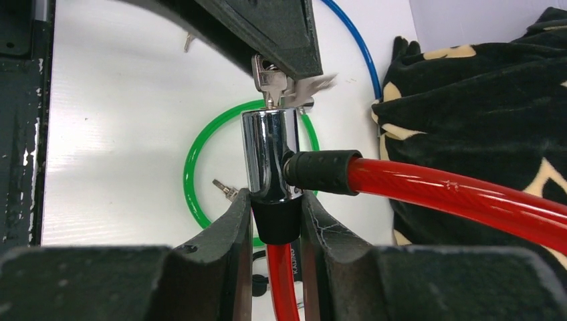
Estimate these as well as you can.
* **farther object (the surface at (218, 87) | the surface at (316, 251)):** the surface at (218, 87)
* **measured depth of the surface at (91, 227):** 304mm
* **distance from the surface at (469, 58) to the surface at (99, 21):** 546mm
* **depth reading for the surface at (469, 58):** 471mm
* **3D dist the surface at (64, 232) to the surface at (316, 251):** 319mm
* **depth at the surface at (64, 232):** 292mm
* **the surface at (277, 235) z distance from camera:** 130mm
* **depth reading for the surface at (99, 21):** 355mm
